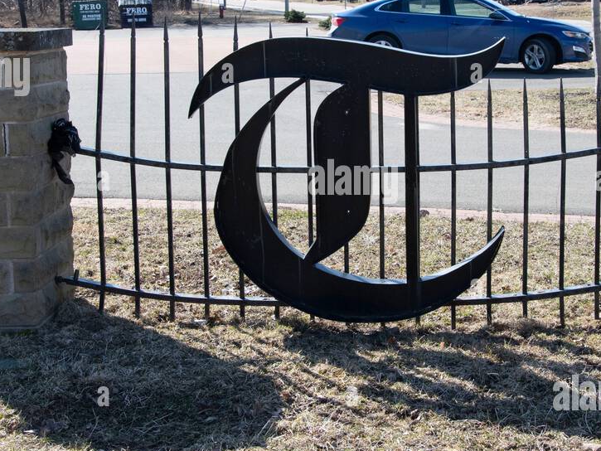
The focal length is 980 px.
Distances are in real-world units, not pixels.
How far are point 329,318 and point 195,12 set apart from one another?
50.2 meters

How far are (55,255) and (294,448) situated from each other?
2064mm

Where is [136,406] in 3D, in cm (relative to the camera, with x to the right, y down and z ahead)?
(-69, 76, 416)

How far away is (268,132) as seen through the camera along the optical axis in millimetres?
11227

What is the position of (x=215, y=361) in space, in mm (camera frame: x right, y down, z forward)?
(-395, 635, 4621)

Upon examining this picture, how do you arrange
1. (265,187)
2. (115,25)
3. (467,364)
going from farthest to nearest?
(115,25) > (265,187) > (467,364)

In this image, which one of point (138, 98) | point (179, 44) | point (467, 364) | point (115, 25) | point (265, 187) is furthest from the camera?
point (115, 25)

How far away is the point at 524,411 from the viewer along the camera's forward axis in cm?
399

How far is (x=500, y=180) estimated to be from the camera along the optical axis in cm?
886

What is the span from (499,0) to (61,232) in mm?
43220

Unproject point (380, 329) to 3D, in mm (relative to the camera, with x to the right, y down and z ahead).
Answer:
(411, 531, 4984)

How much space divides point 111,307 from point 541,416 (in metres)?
2.52

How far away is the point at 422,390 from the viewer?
13.9 ft

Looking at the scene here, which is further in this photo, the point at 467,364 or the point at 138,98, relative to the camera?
the point at 138,98

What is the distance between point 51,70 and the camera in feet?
17.0

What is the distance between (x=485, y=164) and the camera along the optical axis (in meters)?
4.82

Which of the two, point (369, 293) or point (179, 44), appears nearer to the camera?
point (369, 293)

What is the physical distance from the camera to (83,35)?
31625mm

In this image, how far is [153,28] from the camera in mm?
38201

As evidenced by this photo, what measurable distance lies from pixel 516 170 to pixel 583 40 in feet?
26.8

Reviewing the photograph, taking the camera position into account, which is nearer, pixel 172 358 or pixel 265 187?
pixel 172 358

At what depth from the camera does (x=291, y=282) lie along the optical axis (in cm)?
483

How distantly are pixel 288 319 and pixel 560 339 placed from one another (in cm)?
140
